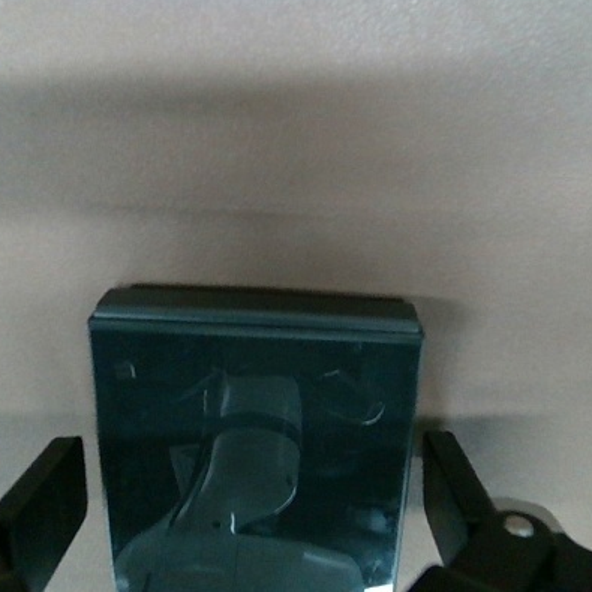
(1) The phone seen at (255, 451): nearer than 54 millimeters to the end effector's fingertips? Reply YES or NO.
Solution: YES.
